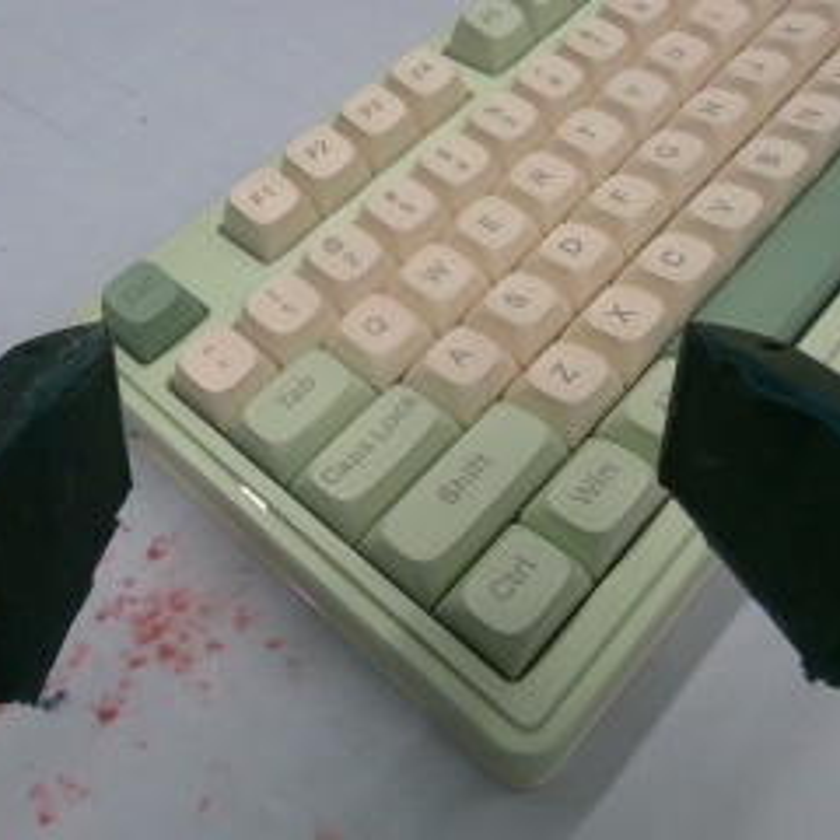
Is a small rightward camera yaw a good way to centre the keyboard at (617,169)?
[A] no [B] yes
B
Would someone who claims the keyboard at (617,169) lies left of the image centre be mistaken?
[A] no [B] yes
B
